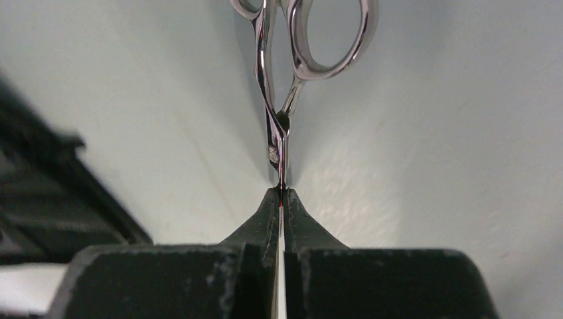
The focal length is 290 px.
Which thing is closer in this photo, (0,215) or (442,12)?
(442,12)

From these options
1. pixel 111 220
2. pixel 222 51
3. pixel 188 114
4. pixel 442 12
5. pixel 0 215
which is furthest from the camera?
pixel 0 215

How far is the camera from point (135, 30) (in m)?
0.114

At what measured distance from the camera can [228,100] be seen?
0.415 ft

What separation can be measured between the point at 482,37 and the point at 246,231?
0.101 metres

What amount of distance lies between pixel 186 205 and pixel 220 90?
3.43 inches

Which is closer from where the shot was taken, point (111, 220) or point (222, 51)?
point (222, 51)

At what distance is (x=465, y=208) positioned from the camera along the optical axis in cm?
14.3

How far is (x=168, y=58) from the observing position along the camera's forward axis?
11.9cm

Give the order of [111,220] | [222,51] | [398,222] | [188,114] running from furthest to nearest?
1. [111,220]
2. [398,222]
3. [188,114]
4. [222,51]

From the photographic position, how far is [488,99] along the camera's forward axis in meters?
0.107

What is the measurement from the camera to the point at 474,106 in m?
0.110

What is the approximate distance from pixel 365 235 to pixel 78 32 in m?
0.174

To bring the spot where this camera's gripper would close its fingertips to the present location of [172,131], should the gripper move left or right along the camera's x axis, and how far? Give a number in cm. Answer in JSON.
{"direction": "left", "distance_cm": 5.6}

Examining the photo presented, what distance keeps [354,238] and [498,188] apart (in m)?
0.078

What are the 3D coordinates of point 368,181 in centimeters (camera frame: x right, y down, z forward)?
(4.2, 1.0, 14.3)

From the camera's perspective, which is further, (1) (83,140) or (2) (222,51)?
(1) (83,140)

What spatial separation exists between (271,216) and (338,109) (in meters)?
0.053

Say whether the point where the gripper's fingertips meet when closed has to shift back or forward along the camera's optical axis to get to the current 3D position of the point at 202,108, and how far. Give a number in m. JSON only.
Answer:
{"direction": "back", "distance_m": 0.018}

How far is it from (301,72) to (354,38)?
2.3cm

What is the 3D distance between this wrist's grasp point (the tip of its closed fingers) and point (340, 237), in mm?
52

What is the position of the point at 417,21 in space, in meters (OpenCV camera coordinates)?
(0.045, -0.047, 0.095)

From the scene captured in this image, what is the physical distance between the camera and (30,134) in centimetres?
15.0

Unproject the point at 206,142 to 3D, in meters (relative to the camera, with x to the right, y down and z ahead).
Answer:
(-0.039, -0.009, 0.144)

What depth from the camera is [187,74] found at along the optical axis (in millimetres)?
122

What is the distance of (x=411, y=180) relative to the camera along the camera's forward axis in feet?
0.451

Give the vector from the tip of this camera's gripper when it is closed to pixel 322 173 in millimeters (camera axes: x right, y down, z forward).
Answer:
(20, -11, -5)
